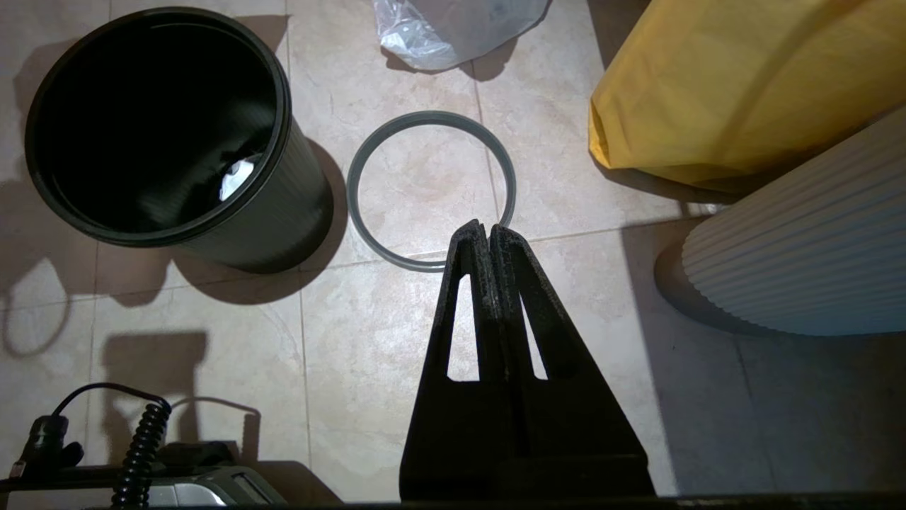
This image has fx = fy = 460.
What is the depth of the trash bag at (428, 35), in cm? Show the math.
Actual size ≈ 22.6 cm
Endpoints: (378, 35), (517, 35)
Apparent size = 517 − 378 = 139 px
Distance from the camera = focal length × actual size ÷ apparent size = 460 × 22.6 ÷ 139 = 74.8 cm
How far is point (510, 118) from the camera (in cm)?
72.1
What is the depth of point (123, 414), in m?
0.622
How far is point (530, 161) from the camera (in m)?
0.706
